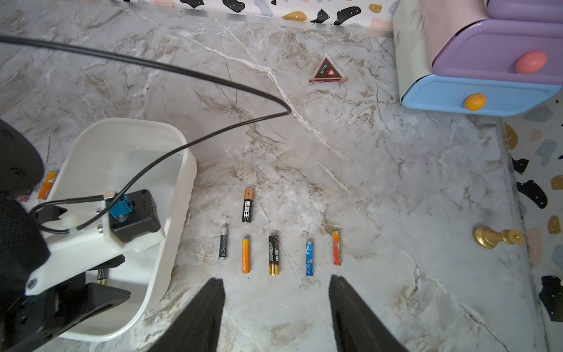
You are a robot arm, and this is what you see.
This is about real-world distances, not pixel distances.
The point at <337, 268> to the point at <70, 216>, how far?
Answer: I'd say 0.302m.
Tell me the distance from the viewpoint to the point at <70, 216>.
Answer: Approximately 0.173m.
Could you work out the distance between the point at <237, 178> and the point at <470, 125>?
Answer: I get 0.411m.
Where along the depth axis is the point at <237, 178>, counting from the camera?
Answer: It's about 0.322m away.
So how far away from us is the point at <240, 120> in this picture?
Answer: Approximately 0.353m.
